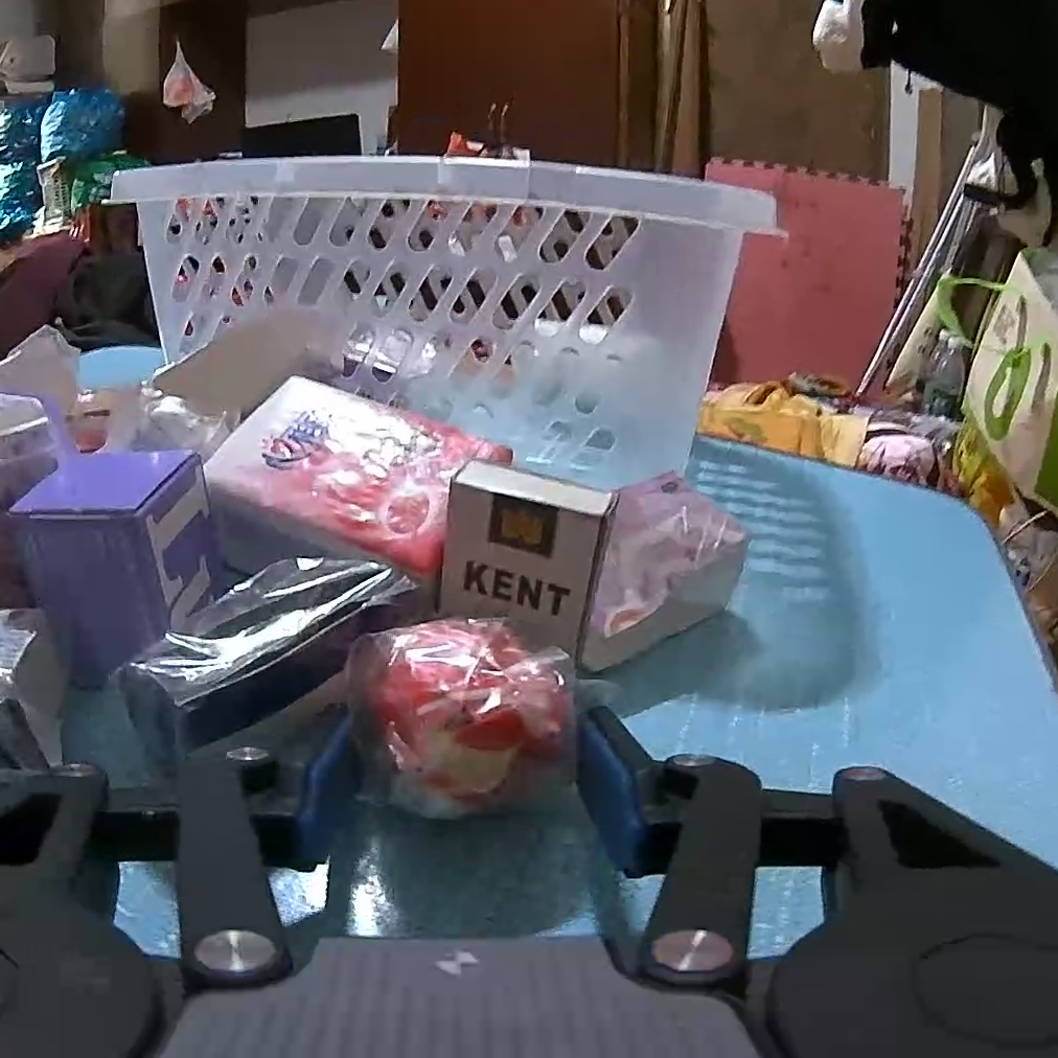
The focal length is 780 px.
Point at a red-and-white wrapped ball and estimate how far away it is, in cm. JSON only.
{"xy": [463, 717], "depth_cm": 12.2}
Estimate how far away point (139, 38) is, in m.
2.649
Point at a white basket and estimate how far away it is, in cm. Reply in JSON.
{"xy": [447, 300], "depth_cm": 27.3}
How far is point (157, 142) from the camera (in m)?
2.830
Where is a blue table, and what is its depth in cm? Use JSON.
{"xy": [874, 615], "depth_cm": 24.4}
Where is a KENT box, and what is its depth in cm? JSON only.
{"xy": [520, 562], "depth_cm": 17.6}
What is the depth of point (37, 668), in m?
0.156
